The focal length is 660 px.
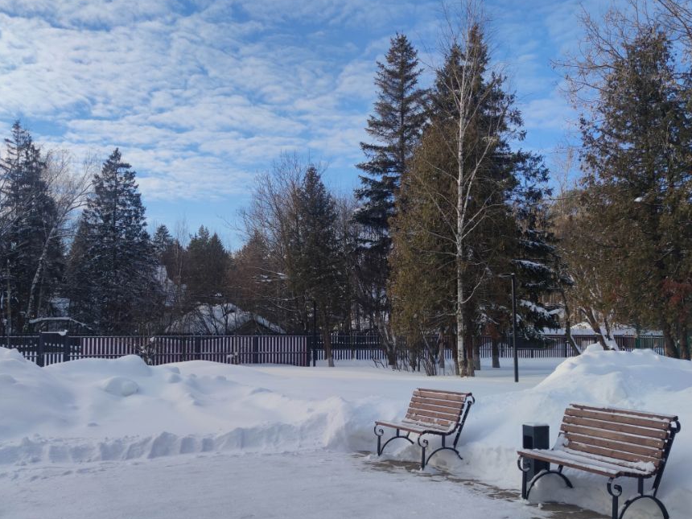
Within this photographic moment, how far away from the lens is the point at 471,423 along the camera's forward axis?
29.9 feet

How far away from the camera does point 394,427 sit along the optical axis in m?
8.95

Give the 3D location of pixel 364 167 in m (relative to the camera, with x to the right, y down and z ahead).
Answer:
(0.99, -4.83, 35.06)

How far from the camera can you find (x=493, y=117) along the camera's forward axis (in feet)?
86.6

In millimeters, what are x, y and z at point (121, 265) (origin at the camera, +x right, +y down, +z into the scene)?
(-14724, 437, 42903)

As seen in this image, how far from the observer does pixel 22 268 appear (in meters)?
38.0

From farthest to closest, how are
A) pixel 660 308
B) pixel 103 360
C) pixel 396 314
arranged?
1. pixel 396 314
2. pixel 660 308
3. pixel 103 360

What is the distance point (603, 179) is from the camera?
63.7 ft

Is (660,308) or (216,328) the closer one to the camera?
(660,308)

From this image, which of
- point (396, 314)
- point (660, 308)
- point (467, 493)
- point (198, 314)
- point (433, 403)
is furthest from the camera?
point (198, 314)

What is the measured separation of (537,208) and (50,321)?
87.8ft

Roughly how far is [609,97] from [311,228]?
18.4 m

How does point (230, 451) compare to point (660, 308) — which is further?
point (660, 308)

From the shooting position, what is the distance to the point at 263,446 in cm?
980

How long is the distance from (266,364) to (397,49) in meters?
19.8

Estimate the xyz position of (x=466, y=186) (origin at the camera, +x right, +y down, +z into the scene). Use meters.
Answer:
(4.06, -2.46, 22.46)

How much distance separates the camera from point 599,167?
772 inches

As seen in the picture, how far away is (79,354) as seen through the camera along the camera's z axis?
22.4 m

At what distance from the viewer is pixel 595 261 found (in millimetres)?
19499

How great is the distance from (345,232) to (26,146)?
21849mm

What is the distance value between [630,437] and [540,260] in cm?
2148

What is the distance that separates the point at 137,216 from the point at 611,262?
35213 millimetres

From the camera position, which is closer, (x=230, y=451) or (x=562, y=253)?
(x=230, y=451)
